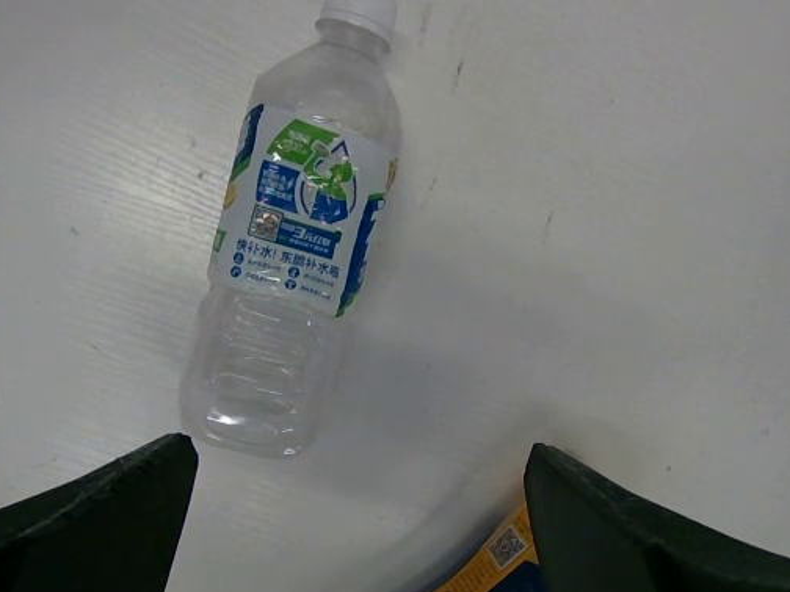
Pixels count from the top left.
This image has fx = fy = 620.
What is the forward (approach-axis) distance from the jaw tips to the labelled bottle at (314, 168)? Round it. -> 13 centimetres
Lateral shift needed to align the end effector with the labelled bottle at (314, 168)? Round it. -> left: 2 centimetres
